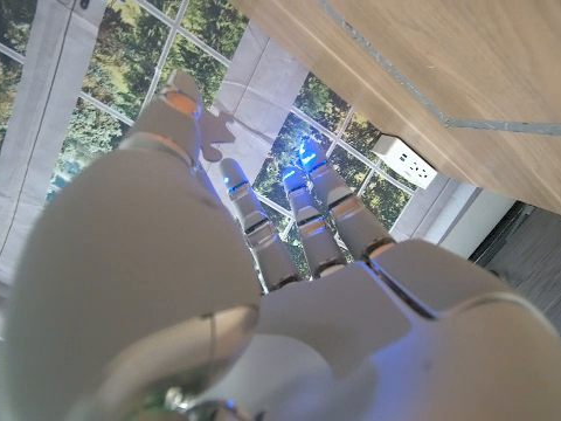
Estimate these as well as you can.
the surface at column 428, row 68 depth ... 28 cm
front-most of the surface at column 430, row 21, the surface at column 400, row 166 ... the surface at column 430, row 21
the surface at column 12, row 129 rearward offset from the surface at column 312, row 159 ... 36 cm
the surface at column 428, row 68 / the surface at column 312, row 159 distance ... 21 cm
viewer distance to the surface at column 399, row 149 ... 56 cm
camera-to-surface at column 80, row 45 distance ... 50 cm
